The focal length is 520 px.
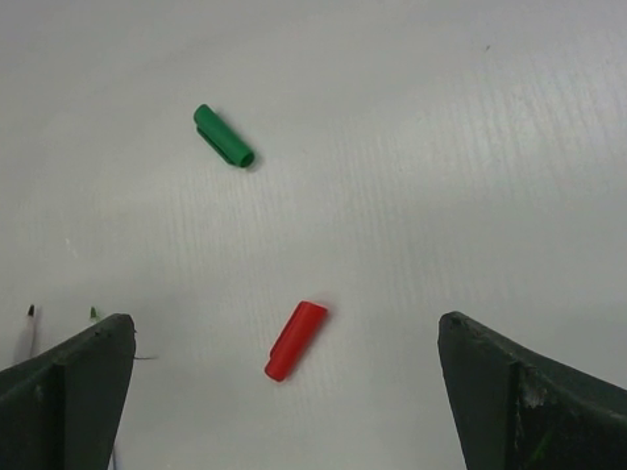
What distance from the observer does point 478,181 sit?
23.2cm

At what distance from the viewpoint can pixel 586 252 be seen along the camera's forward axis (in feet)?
0.70

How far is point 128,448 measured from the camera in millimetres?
267

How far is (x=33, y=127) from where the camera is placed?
0.34 meters

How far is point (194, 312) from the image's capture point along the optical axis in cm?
26.8

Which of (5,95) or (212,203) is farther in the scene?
(5,95)

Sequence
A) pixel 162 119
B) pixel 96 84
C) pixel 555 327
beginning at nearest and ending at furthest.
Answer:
pixel 555 327 → pixel 162 119 → pixel 96 84

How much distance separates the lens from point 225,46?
0.29m

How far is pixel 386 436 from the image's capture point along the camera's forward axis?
224 millimetres

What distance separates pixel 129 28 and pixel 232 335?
0.660ft

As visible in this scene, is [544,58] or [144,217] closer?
[544,58]

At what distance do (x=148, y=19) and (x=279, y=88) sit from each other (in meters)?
0.11

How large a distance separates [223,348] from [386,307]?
3.39 inches

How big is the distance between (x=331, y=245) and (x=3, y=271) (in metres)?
0.22

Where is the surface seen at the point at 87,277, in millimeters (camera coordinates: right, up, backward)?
(-133, -25, -298)

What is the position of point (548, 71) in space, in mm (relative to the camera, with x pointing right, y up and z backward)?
(101, 70, -230)

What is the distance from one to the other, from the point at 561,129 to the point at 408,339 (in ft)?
0.36

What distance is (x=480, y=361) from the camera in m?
0.12

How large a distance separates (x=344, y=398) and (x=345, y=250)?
0.07 meters

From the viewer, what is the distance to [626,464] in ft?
0.22

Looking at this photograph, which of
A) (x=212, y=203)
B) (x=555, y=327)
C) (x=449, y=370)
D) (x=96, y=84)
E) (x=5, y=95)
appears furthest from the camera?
(x=5, y=95)

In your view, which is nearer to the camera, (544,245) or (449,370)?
(449,370)

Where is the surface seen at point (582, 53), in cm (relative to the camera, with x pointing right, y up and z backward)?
(11.3, 7.6, -22.7)
